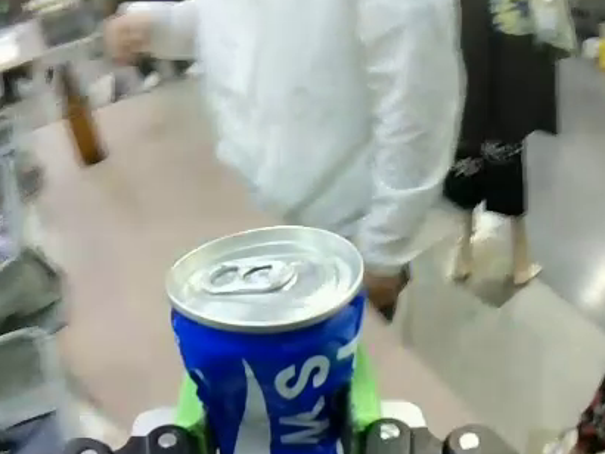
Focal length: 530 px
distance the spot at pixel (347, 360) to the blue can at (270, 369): 18 mm
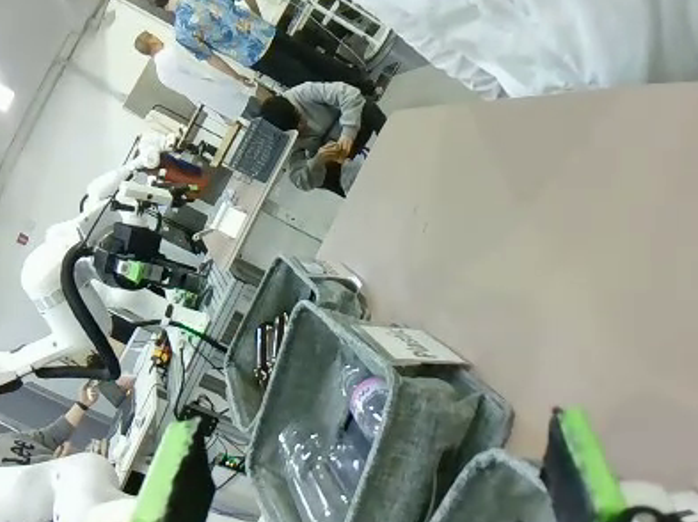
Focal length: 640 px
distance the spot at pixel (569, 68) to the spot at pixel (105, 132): 5486 mm
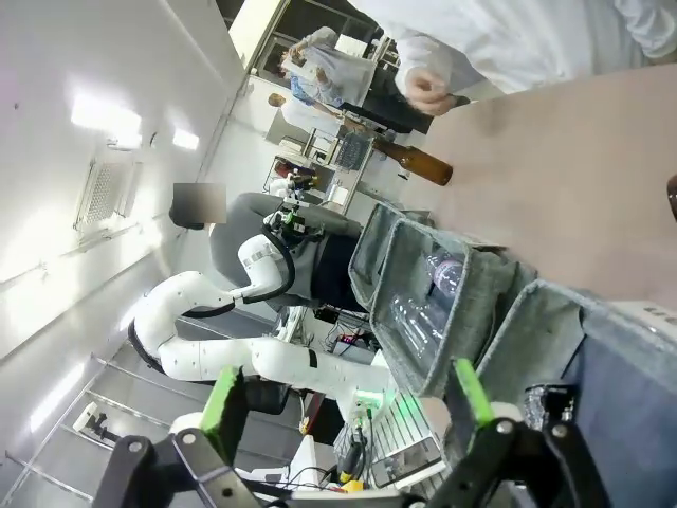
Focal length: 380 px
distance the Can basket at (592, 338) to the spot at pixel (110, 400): 4351 mm
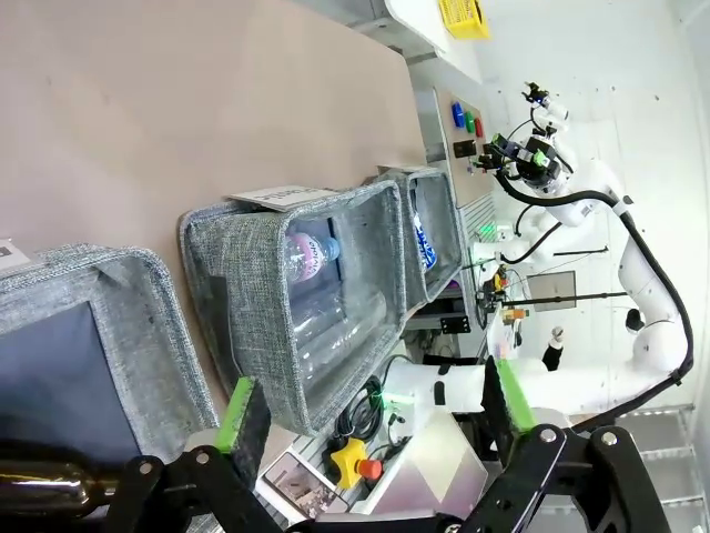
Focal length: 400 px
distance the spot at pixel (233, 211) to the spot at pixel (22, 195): 224 mm
